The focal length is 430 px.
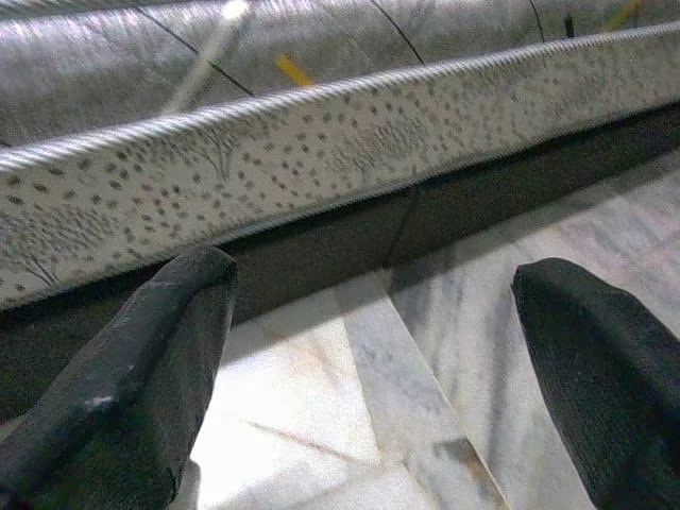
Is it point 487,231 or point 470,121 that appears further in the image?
point 487,231

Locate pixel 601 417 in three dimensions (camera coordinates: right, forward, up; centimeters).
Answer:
(4.2, 6.9, -2.7)

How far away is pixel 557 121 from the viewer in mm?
556

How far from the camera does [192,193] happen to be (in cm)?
33.7

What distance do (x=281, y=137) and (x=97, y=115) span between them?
12.5 centimetres

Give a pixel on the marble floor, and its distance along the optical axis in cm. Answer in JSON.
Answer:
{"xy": [351, 426], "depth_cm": 56.1}

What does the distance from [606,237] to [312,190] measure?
2.208 feet

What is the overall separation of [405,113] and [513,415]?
0.462m

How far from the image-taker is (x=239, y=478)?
50.5 cm

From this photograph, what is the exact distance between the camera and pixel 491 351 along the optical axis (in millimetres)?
659

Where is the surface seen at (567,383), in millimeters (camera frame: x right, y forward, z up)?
(42, 79, -24)

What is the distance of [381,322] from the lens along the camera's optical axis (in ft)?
2.139

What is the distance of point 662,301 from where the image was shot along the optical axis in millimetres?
766

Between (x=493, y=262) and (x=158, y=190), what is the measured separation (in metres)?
0.596

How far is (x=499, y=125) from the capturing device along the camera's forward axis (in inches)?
19.03

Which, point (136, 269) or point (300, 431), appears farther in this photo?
point (300, 431)

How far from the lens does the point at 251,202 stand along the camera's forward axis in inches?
15.03

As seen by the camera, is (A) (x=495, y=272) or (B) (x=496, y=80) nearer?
(B) (x=496, y=80)
